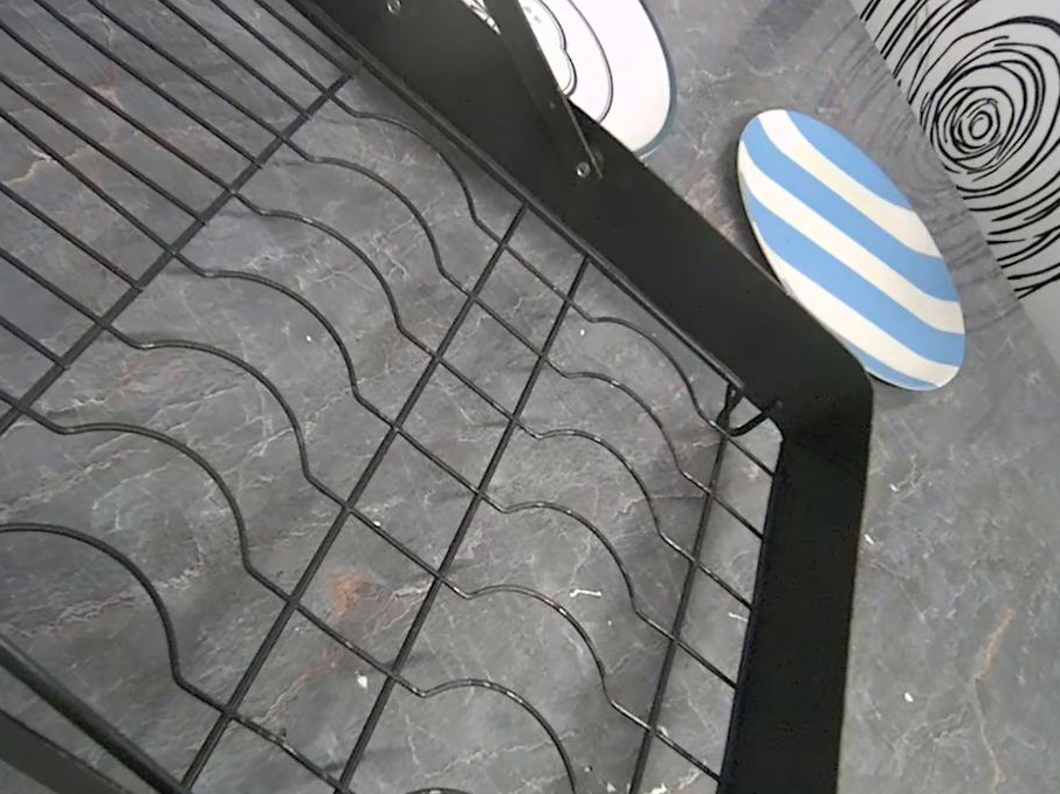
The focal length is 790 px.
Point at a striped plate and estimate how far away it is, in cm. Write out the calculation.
Pixel: (846, 242)
Edge pixels: (745, 127), (956, 371)
Size in the image = √((956 − 745)² + (371 − 127)²) = 323 px
Real size ≈ 20.8 cm
Distance from the camera = focal length × real size ÷ size in the image = 790 × 20.8 ÷ 323 = 50.9 cm
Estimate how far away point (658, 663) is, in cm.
30.8
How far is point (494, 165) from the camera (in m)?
0.34
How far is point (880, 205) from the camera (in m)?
0.56
